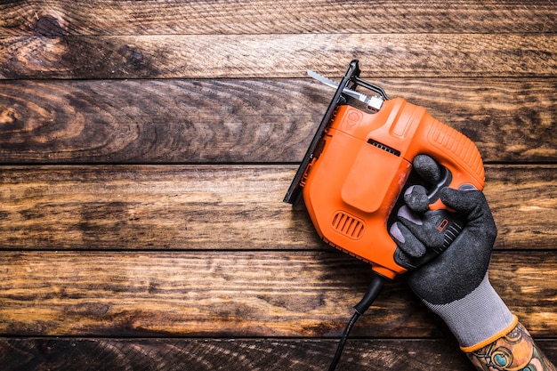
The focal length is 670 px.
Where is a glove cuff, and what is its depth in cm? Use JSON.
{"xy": [477, 317], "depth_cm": 65.7}
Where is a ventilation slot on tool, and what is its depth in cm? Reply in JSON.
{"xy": [348, 225], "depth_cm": 64.0}
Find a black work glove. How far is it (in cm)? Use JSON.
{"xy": [456, 262], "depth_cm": 64.6}
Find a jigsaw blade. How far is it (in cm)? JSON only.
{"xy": [348, 92], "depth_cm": 63.2}
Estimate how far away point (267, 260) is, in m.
0.699
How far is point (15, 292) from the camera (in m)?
0.703
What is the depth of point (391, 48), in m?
0.703
